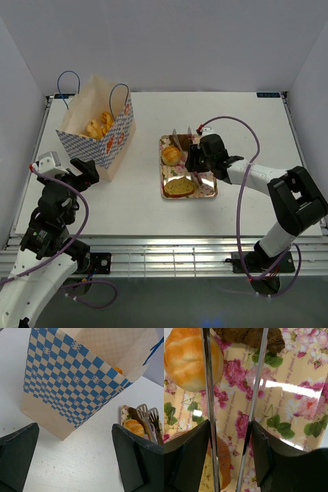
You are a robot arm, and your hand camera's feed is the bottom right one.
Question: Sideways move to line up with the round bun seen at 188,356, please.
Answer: My estimate is 4.4 cm to the left.

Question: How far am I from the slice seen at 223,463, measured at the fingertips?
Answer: My estimate: 6.4 cm.

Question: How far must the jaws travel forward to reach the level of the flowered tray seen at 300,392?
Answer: Roughly 3.8 cm ahead of the tips.

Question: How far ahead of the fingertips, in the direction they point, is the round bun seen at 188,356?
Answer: Approximately 5.1 cm.

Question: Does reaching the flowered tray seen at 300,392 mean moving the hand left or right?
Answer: right

